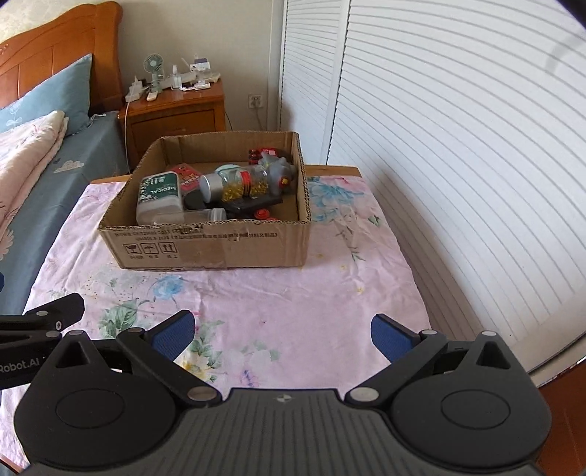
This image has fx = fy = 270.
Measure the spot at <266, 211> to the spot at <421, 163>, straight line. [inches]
12.5 inches.
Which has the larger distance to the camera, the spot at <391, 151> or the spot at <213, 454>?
The spot at <391, 151>.
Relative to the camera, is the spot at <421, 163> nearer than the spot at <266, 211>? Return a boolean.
False
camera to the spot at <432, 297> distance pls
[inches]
18.9 inches.
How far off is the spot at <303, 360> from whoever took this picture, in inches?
10.1 inches.
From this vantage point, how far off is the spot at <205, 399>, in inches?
2.0 inches.
